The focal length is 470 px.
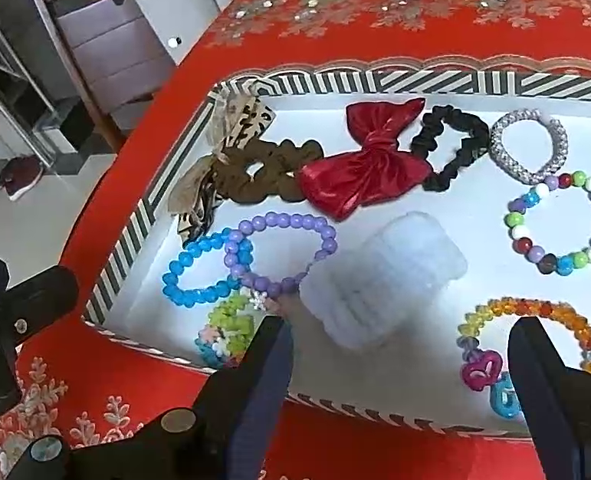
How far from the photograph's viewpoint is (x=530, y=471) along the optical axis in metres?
0.18

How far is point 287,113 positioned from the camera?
1.253ft

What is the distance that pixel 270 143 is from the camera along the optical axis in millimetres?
341

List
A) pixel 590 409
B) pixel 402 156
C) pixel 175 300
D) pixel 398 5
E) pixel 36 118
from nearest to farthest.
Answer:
pixel 590 409 < pixel 402 156 < pixel 175 300 < pixel 398 5 < pixel 36 118

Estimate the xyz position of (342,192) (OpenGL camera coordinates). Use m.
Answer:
(0.028, 0.029, -0.287)

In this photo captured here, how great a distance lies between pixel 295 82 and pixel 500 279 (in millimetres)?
217

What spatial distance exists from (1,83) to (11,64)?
0.12 meters

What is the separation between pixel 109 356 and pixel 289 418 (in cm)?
14.8

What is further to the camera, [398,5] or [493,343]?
[398,5]

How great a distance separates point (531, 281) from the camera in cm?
23.1

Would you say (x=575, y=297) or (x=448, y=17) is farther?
(x=448, y=17)

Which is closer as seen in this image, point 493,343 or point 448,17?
point 493,343

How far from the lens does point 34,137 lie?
79.92 inches

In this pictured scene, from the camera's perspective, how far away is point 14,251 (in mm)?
1856

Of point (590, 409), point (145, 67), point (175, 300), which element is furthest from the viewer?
point (145, 67)

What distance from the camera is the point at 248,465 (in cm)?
8.8

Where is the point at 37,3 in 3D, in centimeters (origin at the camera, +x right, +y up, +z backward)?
(-60.9, 49.8, -85.0)

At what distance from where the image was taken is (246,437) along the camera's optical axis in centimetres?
8.9

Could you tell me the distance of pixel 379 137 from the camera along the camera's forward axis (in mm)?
300

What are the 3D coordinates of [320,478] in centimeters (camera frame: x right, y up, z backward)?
(0.8, -12.1, -22.0)

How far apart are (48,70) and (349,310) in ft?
7.82

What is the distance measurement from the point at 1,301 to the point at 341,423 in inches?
6.70

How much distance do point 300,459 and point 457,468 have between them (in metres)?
0.08
